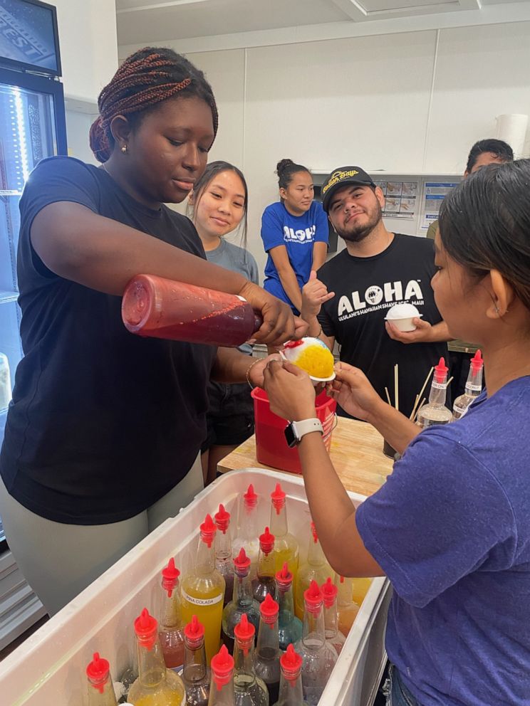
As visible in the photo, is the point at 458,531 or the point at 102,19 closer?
the point at 458,531

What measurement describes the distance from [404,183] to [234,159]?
174cm

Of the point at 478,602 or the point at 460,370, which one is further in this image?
the point at 460,370

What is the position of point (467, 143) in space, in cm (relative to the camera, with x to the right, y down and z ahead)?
(159, -165, 386)

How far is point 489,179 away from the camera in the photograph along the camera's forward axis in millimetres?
665

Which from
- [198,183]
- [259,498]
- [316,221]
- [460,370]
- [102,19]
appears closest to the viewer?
[259,498]

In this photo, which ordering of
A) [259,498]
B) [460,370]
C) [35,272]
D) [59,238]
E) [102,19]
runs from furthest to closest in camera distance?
[460,370] > [102,19] > [259,498] > [35,272] > [59,238]

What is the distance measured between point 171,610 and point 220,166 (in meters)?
1.89

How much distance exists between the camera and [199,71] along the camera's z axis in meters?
1.03

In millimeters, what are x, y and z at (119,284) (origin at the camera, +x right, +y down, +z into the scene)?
(-223, -105, 750)

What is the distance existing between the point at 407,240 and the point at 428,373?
633 mm

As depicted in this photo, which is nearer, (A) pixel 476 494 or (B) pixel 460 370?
(A) pixel 476 494

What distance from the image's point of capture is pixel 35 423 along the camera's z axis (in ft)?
3.23

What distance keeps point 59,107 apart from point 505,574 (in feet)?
7.05

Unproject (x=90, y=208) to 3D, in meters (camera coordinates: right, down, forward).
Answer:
(-0.29, -0.24, 0.82)

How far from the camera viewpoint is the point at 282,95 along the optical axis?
4.53 metres

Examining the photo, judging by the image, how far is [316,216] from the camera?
404 cm

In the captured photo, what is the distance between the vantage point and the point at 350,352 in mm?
2340

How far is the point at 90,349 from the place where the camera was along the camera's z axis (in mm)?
950

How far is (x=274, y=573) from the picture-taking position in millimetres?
1006

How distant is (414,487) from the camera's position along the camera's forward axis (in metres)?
0.62

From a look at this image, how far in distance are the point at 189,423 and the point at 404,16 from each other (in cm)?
406

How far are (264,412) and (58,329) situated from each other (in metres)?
0.64
